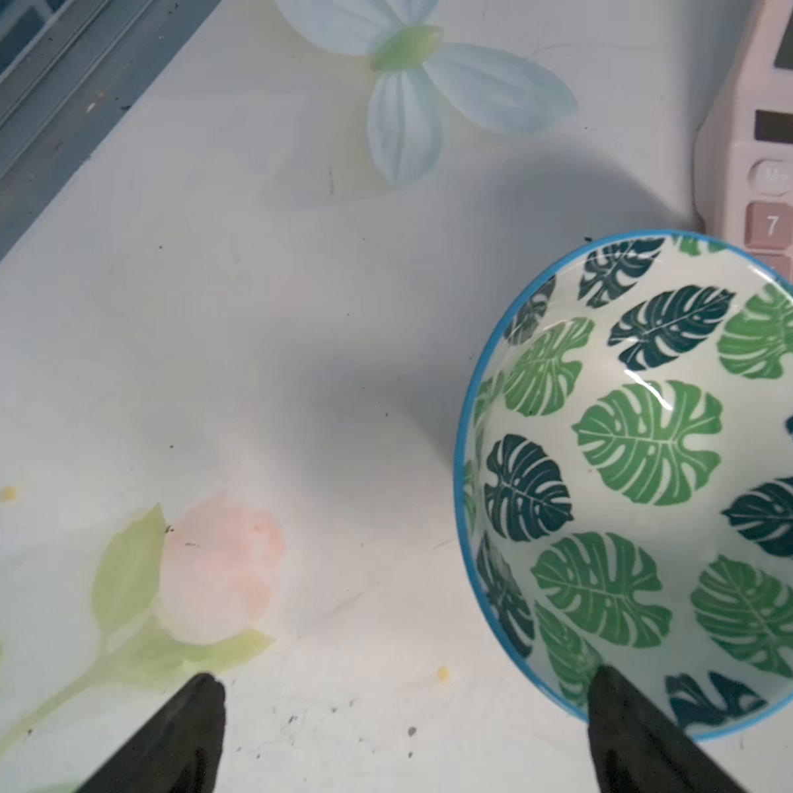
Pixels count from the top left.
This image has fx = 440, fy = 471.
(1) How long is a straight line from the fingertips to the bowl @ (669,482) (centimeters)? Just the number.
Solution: 11.8
